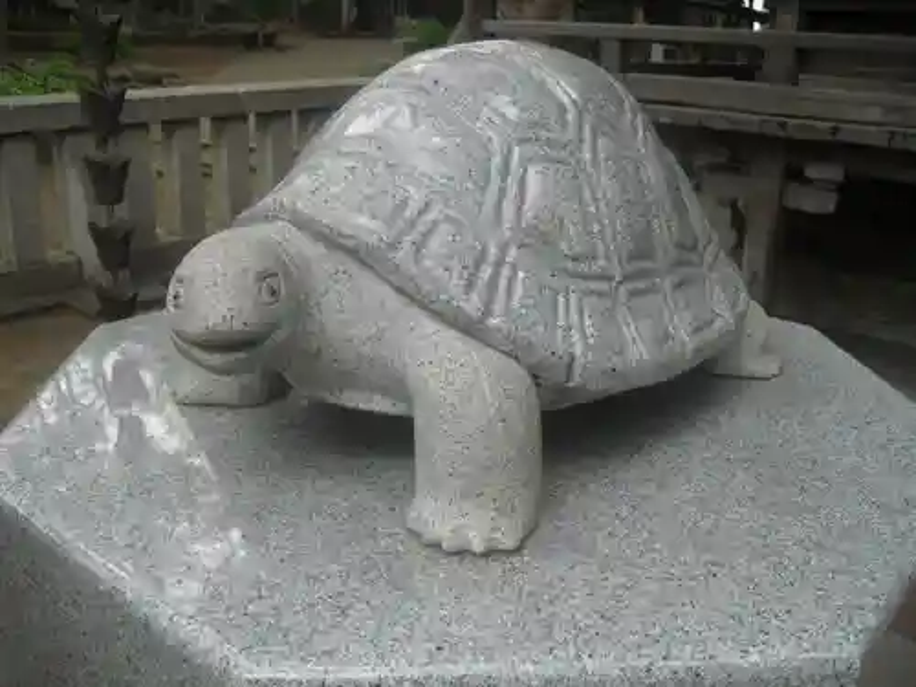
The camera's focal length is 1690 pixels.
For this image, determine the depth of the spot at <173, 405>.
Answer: 9.5 feet
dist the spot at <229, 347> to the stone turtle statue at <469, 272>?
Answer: 1.2 feet
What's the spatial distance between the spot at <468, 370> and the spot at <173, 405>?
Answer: 2.5 feet
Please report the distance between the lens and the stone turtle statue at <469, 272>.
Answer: 7.9 feet
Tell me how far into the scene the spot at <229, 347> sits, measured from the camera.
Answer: 7.6 feet
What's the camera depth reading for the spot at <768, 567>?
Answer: 7.8 feet
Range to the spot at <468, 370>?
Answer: 7.7 feet
